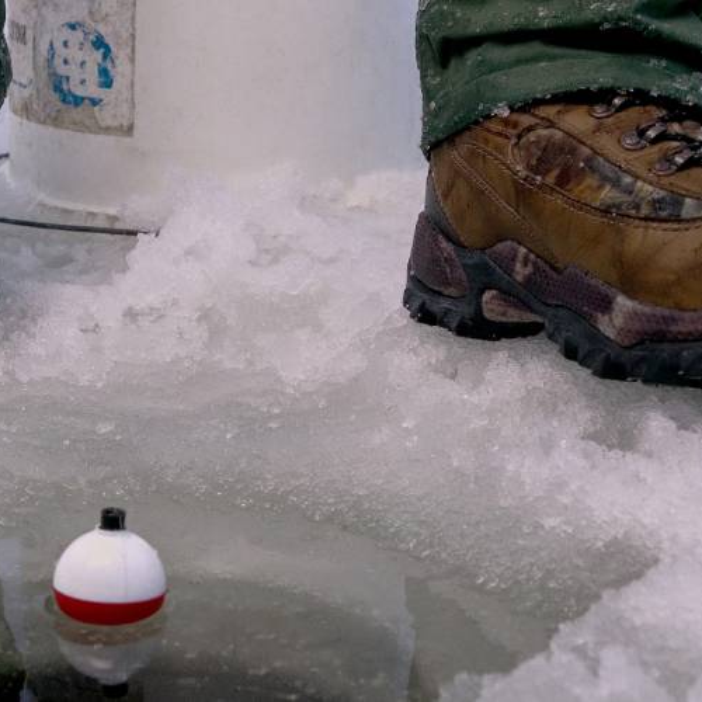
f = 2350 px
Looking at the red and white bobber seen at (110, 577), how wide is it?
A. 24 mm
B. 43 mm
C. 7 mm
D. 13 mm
B.

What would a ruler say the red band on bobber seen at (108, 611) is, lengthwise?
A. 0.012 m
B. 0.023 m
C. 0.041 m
C.

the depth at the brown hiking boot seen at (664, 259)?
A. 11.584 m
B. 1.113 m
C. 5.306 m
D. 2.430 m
B.

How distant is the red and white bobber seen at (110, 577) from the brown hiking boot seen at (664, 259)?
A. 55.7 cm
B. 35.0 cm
B.

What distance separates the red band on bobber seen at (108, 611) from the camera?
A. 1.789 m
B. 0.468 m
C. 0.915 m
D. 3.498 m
C.

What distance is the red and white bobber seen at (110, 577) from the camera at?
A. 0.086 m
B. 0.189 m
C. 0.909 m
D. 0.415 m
C.

